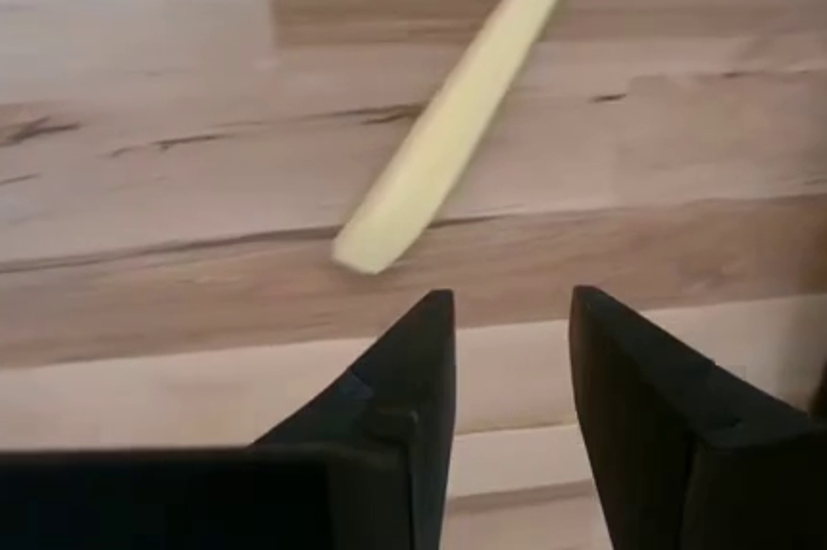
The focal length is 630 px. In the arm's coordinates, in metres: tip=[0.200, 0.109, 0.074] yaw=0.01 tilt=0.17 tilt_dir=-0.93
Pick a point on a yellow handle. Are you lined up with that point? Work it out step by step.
Yellow handle: pixel (458, 116)
Spot straight below the gripper: (457, 138)
Error right in the image: about 0.001 m
Error up in the image: about 0.006 m
Image right, in the arm's axes = (cos(yaw), sin(yaw)) = (cos(0.01), sin(0.01)) = (1.000, 0.010)
Image up, in the arm's axes = (-sin(yaw), cos(yaw)) = (-0.010, 1.000)
Move = error right * image right + error up * image up = 0.001 * (1.000, 0.010) + 0.006 * (-0.010, 1.000) = (0.001, 0.006) m
Goal = tip + move = (0.200, 0.109) + (0.001, 0.006) = (0.201, 0.115) m
Length of the move = sqrt(0.001^2 + 0.006^2) = 0.006 m
Lined up (within 0.02 m)? 0.006 < 0.02, so yes
